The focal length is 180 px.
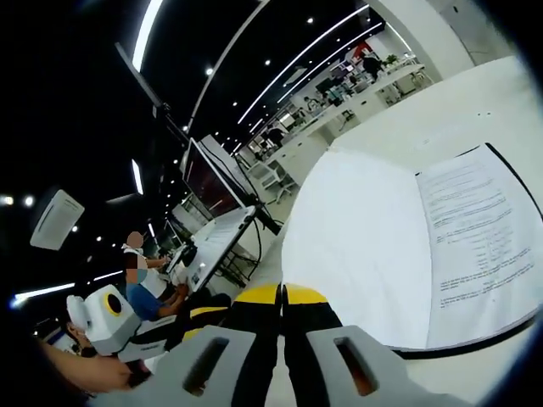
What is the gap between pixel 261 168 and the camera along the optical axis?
319.1cm

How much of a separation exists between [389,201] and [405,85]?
4.70m

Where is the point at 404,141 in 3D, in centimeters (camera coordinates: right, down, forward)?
(36.0, -19.0, 39.6)

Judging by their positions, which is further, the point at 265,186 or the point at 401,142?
the point at 265,186

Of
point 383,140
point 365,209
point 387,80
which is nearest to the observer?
point 365,209

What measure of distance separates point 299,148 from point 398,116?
2009 mm

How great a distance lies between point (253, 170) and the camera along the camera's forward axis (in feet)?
10.94

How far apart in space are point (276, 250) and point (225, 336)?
0.46 meters

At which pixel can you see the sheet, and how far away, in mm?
(356, 230), 312 mm

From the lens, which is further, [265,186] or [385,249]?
[265,186]

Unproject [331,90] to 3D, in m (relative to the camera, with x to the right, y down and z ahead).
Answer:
(1.563, -3.479, 4.330)

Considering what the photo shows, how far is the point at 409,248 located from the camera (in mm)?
189

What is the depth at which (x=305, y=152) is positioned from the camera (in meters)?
2.45

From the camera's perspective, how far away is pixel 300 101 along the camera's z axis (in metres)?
5.26

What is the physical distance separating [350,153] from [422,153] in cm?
34.9

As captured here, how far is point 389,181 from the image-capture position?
34.0 centimetres

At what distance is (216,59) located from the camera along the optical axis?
2.01m

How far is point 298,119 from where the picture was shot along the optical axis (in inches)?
213.50
